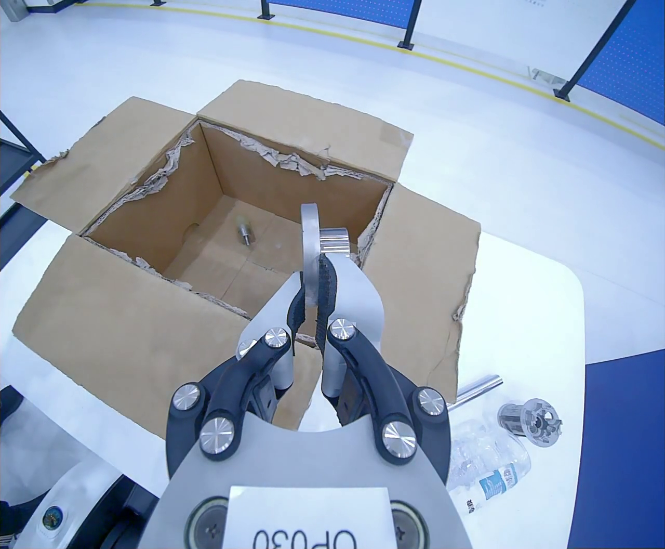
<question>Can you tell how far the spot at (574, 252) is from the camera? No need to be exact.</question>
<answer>About 1.3 meters.</answer>
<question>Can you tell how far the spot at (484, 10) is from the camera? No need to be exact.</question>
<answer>About 1.7 meters.</answer>
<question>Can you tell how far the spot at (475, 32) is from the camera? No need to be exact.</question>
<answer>About 1.9 meters.</answer>
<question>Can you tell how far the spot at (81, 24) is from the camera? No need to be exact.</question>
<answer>About 2.3 meters.</answer>
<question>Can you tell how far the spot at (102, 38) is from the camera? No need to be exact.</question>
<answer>About 2.1 meters.</answer>
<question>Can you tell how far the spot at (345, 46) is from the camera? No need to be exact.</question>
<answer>About 2.1 meters.</answer>
